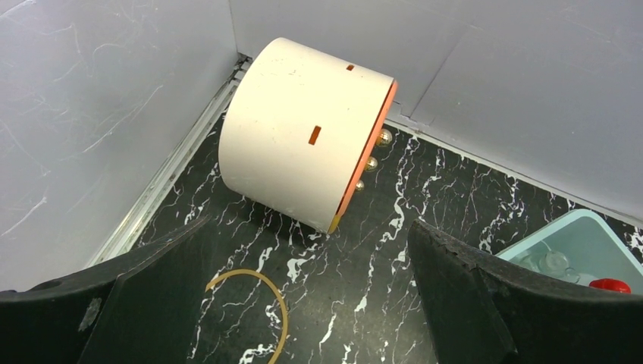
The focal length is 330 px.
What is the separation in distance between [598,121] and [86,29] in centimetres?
73.9

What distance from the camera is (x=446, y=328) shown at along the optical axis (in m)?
0.106

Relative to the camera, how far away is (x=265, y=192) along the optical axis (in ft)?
1.436

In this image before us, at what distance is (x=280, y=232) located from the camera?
56.9 centimetres

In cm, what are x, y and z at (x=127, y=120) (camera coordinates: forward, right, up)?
(48.7, -28.1, 9.7)

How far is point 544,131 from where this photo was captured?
580mm

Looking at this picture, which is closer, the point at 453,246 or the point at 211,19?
the point at 453,246

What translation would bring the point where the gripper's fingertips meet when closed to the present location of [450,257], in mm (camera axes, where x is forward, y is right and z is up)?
(-47, 45, -5)

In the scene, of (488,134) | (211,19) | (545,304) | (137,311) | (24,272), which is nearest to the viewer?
(545,304)

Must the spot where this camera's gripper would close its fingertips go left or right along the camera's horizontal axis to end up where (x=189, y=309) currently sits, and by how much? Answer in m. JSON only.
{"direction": "left", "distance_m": 0.044}

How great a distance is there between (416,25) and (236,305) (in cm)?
52.5

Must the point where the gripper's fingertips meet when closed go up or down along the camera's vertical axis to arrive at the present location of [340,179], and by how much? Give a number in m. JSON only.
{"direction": "up", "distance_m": 0.024}

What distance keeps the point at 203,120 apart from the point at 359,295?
447 mm

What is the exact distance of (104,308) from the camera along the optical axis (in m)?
0.071

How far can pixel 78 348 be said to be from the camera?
64 millimetres

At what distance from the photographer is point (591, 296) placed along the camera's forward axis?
62 millimetres

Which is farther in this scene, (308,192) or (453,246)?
(308,192)

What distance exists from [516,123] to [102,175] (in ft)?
2.293

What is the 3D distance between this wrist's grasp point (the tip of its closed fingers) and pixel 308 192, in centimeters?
25.1

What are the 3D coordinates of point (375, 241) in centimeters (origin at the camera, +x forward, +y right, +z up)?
(57.9, 10.6, -9.9)

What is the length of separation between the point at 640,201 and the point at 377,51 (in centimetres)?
58.3

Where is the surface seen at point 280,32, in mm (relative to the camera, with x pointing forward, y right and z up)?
(630, -67, 295)

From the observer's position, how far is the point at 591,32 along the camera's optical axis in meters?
0.431

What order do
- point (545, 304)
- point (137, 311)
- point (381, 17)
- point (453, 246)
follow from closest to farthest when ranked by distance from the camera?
point (545, 304), point (137, 311), point (453, 246), point (381, 17)

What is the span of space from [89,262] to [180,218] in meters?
0.159

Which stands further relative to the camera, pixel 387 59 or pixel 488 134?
pixel 488 134

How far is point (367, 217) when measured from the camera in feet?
1.957
